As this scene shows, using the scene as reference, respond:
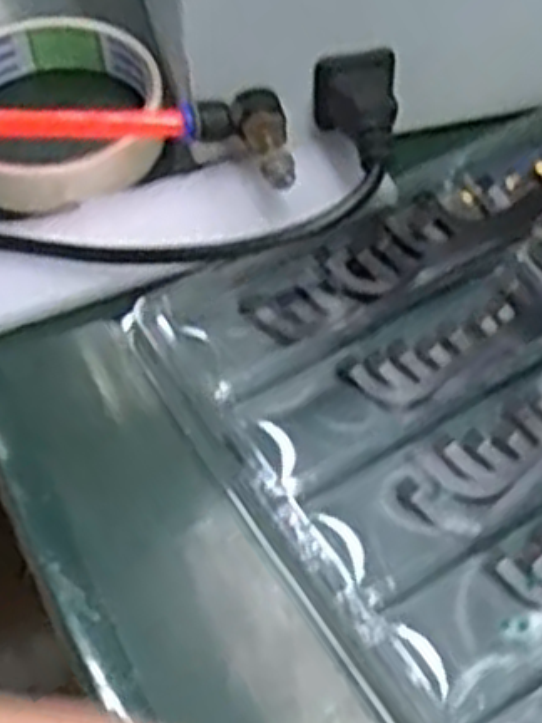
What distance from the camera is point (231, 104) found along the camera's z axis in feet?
1.36

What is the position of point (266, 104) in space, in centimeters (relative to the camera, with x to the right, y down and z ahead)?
(-0.1, -9.2, 41.3)

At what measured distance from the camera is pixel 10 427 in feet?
1.25

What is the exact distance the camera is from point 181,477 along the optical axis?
0.36 meters

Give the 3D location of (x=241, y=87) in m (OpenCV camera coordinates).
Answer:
(-0.010, -0.098, 0.412)

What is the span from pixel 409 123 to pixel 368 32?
0.05 metres

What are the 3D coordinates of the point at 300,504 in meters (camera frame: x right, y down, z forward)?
(0.009, 0.043, 0.345)

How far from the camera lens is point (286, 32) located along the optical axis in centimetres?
40.0

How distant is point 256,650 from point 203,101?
194 mm

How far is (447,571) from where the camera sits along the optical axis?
333 mm

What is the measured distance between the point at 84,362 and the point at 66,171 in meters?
0.07

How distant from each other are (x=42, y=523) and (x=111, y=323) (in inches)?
2.81

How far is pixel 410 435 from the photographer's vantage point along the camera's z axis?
1.191 feet

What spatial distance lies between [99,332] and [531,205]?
0.527 feet

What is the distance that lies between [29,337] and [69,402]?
0.095 ft

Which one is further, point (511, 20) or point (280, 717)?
point (511, 20)

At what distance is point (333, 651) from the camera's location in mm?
323

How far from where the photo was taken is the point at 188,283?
0.39 m

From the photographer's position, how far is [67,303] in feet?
1.30
